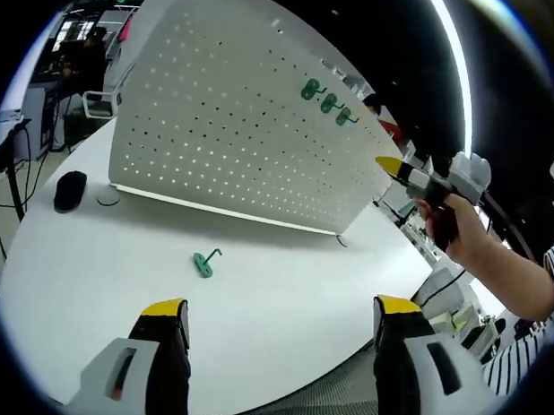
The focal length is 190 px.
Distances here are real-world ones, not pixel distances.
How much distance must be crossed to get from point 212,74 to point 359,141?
1.169 ft

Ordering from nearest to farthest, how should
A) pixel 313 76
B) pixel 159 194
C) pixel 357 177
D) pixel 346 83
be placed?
pixel 313 76 → pixel 159 194 → pixel 357 177 → pixel 346 83

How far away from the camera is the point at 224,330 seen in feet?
0.690

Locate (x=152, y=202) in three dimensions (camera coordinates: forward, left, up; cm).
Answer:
(31.7, 24.5, 1.2)

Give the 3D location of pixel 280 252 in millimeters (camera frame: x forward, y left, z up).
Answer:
(417, -7, -100)

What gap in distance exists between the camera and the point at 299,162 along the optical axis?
1.314 feet

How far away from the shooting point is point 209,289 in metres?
0.252

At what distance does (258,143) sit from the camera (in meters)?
0.340

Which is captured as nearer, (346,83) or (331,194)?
(331,194)

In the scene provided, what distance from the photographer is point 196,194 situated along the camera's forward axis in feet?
1.181

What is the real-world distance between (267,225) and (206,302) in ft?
0.895

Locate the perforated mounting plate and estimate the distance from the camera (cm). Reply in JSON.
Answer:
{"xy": [215, 125], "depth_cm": 28.9}

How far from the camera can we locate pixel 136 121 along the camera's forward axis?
224 millimetres

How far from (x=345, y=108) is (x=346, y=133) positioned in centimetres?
6.2

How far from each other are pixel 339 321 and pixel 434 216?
0.270 meters

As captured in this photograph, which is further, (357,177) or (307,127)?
(357,177)

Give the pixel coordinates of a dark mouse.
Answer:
(72, 188)

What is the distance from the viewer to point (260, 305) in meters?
0.277

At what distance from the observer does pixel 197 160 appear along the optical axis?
0.317 metres
